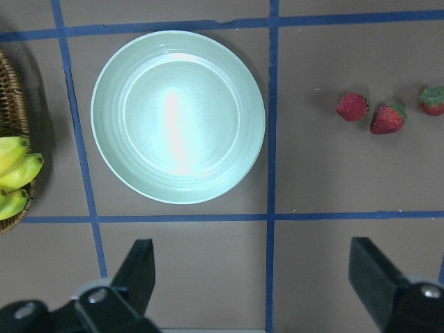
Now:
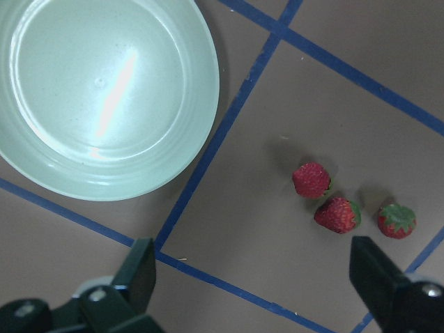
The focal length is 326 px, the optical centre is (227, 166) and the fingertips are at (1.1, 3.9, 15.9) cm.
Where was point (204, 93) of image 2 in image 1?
[248, 90]
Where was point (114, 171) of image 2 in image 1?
[218, 173]
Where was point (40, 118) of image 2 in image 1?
[158, 164]
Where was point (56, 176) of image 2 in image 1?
[184, 195]
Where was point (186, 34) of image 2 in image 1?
[217, 61]
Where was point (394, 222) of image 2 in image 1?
[432, 101]
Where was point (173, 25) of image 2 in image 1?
[206, 60]
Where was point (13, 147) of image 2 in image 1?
[152, 189]
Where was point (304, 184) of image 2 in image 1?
[348, 112]
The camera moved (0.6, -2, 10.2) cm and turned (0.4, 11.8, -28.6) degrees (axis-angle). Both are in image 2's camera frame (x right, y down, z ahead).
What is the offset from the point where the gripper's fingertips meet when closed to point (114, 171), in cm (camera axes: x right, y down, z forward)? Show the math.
Match in image 1: (218, 173)
Lens distortion: small
Without the rotation = (218, 173) rotated by (-0.4, -11.8, 28.6) degrees = (149, 153)
Shift in x = 149 - 114 = 35 px
Pixels from centre = 149 - 227 = -78 px
Depth = (focal length * move right - pixels from centre * move ahead) / shift = (326 * 0.6 - (-78) * 10.2) / 35 = (195.6 - (-795.6)) / 35 = 991.2 / 35 = 28.3 cm
Right of the camera = (x - centre x) * depth / focal length = (114 - 227) * 28.3 / 326 = -9.8 cm
Down from the camera = (y - centre y) * depth / focal length = (171 - 166) * 28.3 / 326 = 0.4 cm
Offset = (right, down, depth) - fingertips = (-9.8, 0.4, 28.3) - (1.1, 3.9, 15.9) = (-10.9, -3.5, 12.4) cm
Would the fingertips close on that exact spot? no
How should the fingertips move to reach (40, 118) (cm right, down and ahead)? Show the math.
Match in image 1: (158, 164)
Lens distortion: small
Without the rotation = (158, 164) rotated by (-0.4, -11.8, 28.6) degrees = (96, 114)
Shift in x = 96 - 40 = 56 px
Pixels from centre = 96 - 227 = -131 px
Depth = (focal length * move right - pixels from centre * move ahead) / shift = (326 * 0.6 - (-131) * 10.2) / 56 = (195.6 - (-1336.2)) / 56 = 1531.8 / 56 = 27.4 cm
Right of the camera = (x - centre x) * depth / focal length = (40 - 227) * 27.4 / 326 = -15.7 cm
Down from the camera = (y - centre y) * depth / focal length = (118 - 166) * 27.4 / 326 = -4.0 cm
Offset = (right, down, depth) - fingertips = (-15.7, -4.0, 27.4) - (1.1, 3.9, 15.9) = (-16.8, -7.9, 11.5) cm
Would the fingertips close on that exact spot? no
